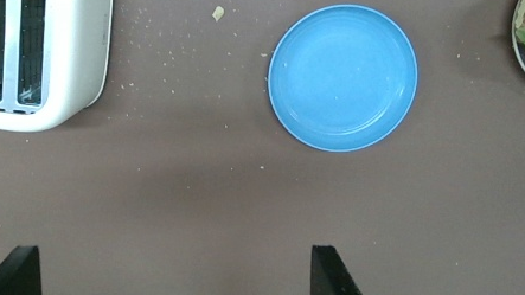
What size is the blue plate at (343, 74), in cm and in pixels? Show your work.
Actual span ≈ 19.3 cm
Opposite edges: (269, 78), (416, 78)
Apparent span = 416 − 269 = 147 px
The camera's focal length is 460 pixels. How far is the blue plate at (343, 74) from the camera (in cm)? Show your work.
Distance from the camera = focal length × actual span / apparent span = 460 × 19.3 / 147 = 60.4 cm
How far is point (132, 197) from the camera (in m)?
0.665
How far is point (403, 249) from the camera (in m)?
0.668
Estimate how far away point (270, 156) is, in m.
0.650
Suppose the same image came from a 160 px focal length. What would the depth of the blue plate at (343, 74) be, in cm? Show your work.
Distance from the camera = focal length × actual span / apparent span = 160 × 19.3 / 147 = 21.0 cm
